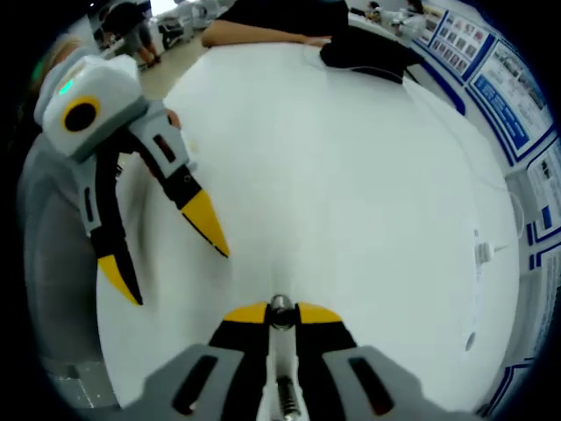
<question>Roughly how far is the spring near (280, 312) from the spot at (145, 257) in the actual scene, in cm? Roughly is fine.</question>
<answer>15 cm</answer>
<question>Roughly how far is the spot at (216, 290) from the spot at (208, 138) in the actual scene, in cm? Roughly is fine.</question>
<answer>18 cm</answer>
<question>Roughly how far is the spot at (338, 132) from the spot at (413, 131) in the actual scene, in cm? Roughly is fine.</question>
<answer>17 cm</answer>
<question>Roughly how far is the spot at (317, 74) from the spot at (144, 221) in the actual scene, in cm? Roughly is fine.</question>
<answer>37 cm</answer>
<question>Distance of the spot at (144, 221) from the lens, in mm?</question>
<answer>162 mm</answer>
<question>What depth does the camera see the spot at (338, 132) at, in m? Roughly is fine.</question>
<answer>0.22 m</answer>
